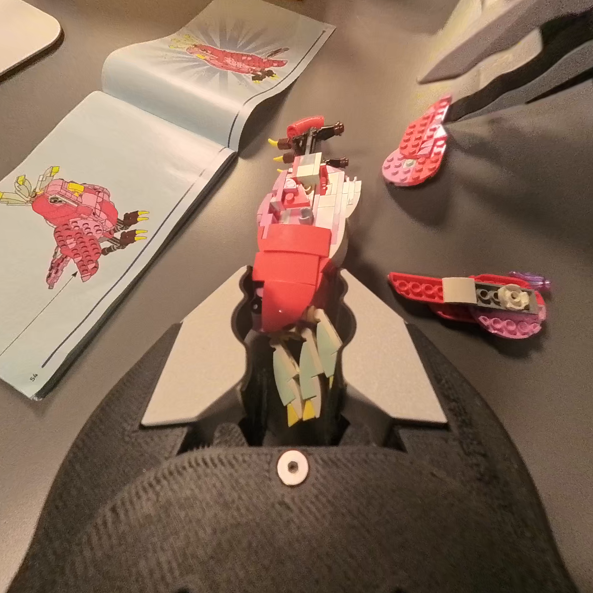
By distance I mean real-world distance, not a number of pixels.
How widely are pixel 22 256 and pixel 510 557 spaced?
24.5 centimetres

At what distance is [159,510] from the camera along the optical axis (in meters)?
0.044

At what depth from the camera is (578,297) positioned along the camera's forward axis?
0.168 m

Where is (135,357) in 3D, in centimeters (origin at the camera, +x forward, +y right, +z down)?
(14.3, -9.2, 3.5)

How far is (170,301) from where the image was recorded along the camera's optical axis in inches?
6.08

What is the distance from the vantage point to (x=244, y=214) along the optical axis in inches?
6.97

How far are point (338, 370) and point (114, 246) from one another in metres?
0.165

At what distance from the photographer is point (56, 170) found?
0.584 ft

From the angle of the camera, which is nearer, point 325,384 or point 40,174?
point 325,384

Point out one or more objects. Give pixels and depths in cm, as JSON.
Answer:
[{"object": "dark table", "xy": [450, 223], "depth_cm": 18.3}, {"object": "open instruction booklet", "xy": [126, 191], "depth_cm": 17.5}]

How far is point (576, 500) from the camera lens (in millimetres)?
131

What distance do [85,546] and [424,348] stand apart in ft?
0.297

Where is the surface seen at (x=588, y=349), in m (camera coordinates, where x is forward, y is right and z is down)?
(0.157, 0.182, 0.033)

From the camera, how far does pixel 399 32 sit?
254 mm

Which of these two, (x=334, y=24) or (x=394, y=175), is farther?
(x=334, y=24)

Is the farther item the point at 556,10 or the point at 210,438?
the point at 556,10

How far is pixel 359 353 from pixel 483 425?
1.36 inches

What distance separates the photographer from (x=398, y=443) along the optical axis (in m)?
0.061
